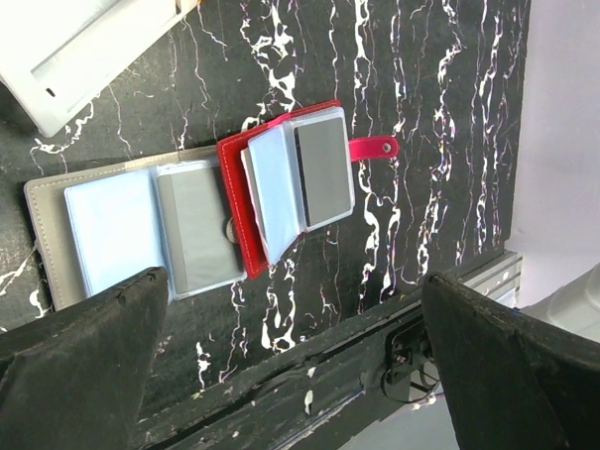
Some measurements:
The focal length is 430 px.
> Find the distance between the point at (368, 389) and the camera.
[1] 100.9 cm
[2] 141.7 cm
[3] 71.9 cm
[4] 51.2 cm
4
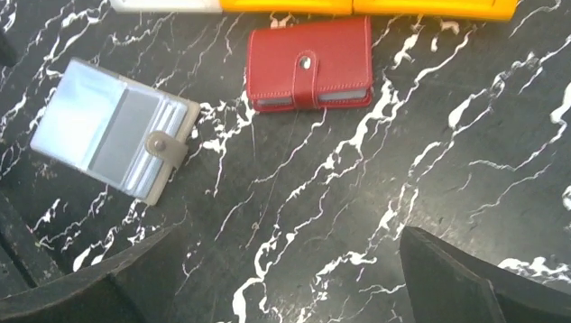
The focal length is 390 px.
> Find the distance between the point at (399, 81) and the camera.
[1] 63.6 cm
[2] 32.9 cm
2
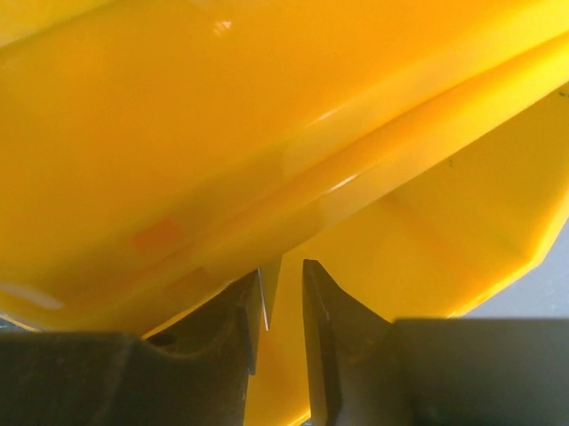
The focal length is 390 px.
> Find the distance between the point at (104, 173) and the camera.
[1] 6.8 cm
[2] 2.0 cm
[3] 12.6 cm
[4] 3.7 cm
1
